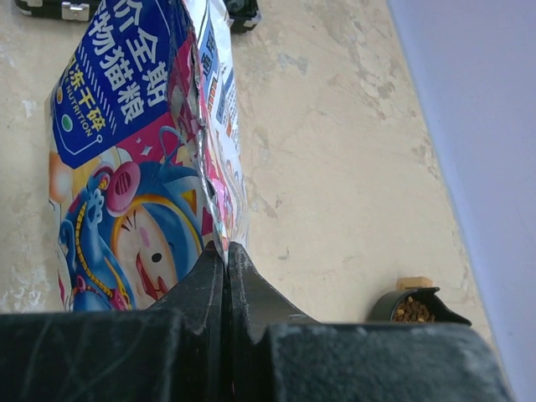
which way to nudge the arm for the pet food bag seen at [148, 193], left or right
left

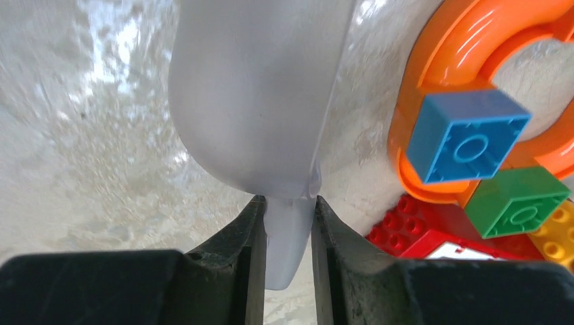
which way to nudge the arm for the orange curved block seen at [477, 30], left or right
right

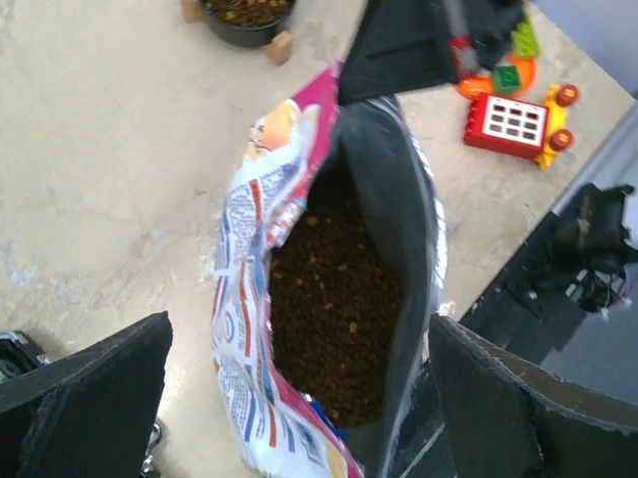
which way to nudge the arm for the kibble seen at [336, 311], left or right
right

